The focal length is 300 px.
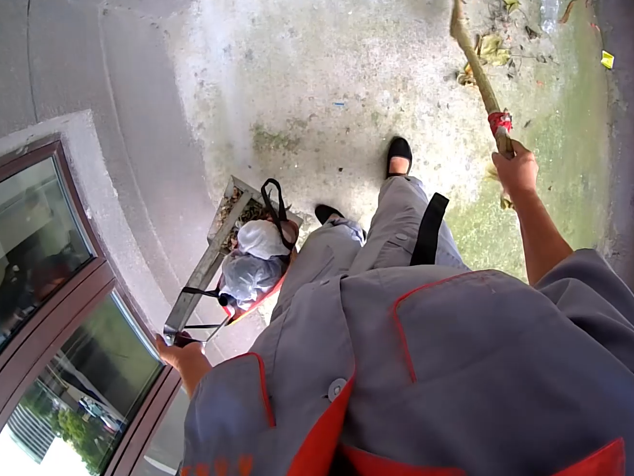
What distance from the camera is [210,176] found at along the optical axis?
1.245 meters

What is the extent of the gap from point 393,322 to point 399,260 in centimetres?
18.4

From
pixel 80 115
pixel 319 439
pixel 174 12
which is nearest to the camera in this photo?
pixel 319 439

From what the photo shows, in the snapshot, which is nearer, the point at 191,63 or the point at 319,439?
the point at 319,439

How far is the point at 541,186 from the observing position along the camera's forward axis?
0.971m

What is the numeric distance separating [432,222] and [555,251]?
190 millimetres

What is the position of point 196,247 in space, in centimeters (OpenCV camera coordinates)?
(-56.1, 4.5, 129.7)

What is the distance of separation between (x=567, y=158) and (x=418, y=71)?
75.1cm

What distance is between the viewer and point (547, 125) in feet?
2.800

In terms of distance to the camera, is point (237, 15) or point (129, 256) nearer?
point (237, 15)

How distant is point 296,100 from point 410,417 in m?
1.102

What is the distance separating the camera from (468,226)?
3.722 ft

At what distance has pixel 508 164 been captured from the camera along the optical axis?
0.391 meters

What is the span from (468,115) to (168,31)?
133.9 cm

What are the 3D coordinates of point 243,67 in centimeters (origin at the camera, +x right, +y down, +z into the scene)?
(-30.4, -67.1, 100.8)

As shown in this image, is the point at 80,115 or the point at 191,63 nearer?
the point at 80,115

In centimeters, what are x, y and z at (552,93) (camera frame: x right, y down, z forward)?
(91.8, -57.4, 78.3)

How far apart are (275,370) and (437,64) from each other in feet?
3.554

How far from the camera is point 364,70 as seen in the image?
94.1 centimetres

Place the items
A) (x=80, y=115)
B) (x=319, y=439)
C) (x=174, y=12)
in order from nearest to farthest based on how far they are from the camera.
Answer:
(x=319, y=439) < (x=80, y=115) < (x=174, y=12)

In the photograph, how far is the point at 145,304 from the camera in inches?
44.87

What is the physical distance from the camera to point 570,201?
0.960 m

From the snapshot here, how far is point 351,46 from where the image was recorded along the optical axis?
2.965 feet
